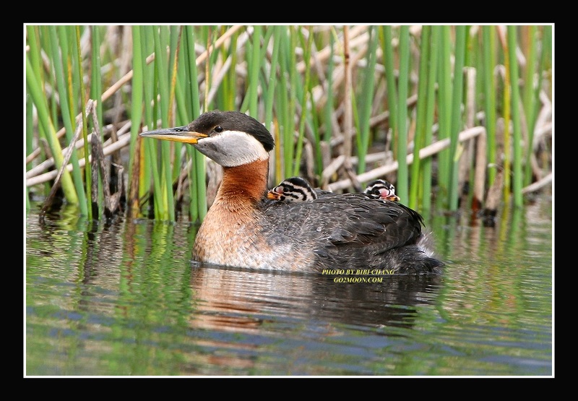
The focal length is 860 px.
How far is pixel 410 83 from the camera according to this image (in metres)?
14.3

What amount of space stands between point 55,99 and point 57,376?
6.96m

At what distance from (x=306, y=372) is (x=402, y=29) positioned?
18.6 feet

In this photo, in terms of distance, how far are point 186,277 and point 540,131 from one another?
7882mm

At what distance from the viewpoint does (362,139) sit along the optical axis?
36.4ft

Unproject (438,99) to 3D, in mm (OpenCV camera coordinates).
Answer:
(1910, -1289, 10961)

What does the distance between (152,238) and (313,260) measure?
216 centimetres

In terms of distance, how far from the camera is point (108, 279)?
23.6ft

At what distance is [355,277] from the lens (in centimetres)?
789

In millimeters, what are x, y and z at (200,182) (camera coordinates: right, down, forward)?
(-1016, -207, 9875)

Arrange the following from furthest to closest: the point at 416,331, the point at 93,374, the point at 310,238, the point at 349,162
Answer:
the point at 349,162
the point at 310,238
the point at 416,331
the point at 93,374

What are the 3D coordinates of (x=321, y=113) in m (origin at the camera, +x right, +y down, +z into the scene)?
(0.53, -1.40, 13.80)

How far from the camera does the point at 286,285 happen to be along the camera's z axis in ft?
24.0

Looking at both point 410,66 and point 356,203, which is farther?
point 410,66

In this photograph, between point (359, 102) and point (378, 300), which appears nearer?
point (378, 300)

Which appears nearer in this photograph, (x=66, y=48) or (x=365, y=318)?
(x=365, y=318)

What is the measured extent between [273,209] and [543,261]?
288cm

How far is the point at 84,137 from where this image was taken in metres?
9.37

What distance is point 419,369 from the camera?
204 inches

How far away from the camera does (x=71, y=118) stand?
9727 mm

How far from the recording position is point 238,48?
12.0 metres

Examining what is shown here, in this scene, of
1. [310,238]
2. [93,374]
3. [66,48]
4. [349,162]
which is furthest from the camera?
[349,162]

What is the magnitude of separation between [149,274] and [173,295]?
876 mm
